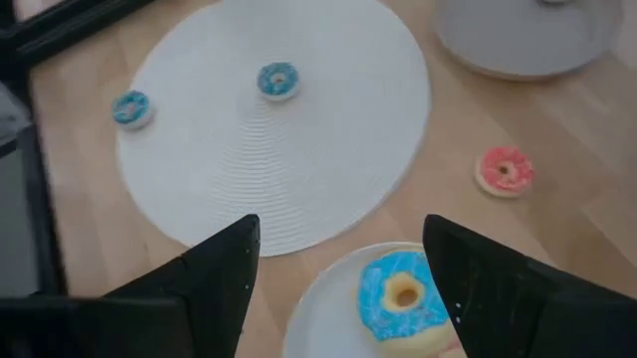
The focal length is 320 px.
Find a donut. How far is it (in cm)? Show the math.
Pixel: (505, 173)
Opposite edges: (504, 147), (504, 197)
Span in the image = 197 - 147 = 50 px
Physical span ≈ 4.6 cm
Distance = focal length · physical span / span in the image = 320 · 4.6 / 50 = 29.4 cm
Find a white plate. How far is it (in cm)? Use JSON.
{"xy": [325, 329], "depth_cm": 27.4}
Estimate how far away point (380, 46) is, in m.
0.377
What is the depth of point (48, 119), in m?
0.436
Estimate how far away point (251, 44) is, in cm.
41.4
